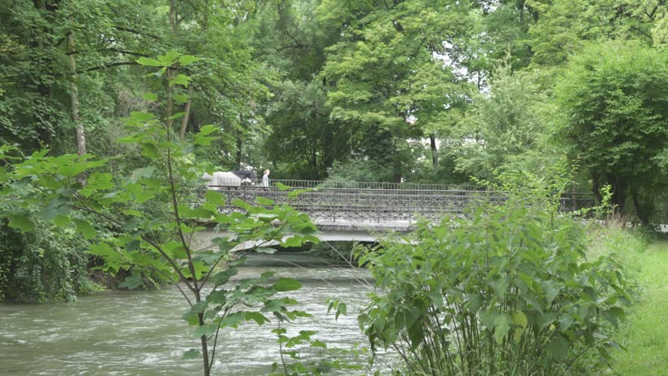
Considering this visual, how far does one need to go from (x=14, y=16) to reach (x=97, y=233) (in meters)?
14.1

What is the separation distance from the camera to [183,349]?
11.4 meters

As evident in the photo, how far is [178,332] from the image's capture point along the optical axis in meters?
13.2

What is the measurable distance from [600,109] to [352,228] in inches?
387

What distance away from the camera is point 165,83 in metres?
23.2

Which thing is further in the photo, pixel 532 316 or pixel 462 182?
pixel 462 182

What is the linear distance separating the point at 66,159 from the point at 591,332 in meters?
3.72

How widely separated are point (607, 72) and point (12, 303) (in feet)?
65.1

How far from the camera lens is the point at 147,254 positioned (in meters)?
3.91

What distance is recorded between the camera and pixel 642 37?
3324 centimetres

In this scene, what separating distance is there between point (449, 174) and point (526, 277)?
3470 cm

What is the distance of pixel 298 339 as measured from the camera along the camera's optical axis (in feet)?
13.3

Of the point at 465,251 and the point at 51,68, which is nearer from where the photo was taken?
the point at 465,251

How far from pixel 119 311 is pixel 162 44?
696 centimetres

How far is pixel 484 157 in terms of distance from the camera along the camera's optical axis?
3142 cm

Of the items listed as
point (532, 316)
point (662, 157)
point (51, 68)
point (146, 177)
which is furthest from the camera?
point (662, 157)

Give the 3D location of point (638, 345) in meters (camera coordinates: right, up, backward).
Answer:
(3.65, -1.89, -8.18)

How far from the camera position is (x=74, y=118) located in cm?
1690

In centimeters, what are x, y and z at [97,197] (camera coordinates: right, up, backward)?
(-109, -5, -315)

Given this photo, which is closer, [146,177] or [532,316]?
[146,177]

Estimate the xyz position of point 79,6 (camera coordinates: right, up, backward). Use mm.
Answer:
(-5616, 3997, -15040)

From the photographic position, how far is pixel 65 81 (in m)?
16.5

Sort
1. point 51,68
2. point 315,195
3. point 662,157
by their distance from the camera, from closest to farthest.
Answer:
point 51,68 → point 662,157 → point 315,195
